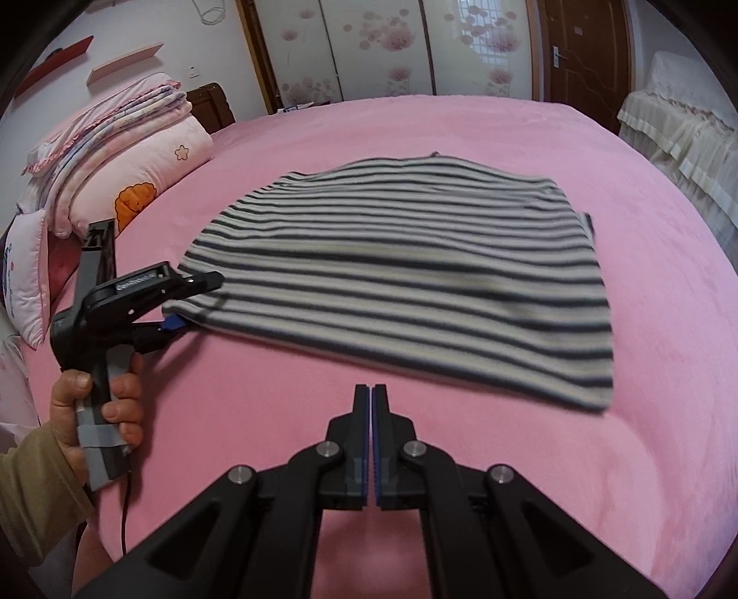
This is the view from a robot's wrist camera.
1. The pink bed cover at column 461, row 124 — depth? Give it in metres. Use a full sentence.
The pink bed cover at column 461, row 124 lies at roughly 0.553 m from the camera.
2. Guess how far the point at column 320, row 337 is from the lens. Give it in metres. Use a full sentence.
Relative to the camera, the point at column 320, row 337 sits at a depth of 0.204 m.
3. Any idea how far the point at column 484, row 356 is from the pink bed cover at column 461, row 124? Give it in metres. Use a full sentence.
The 3D distance between the point at column 484, row 356 and the pink bed cover at column 461, row 124 comes to 0.647 m.
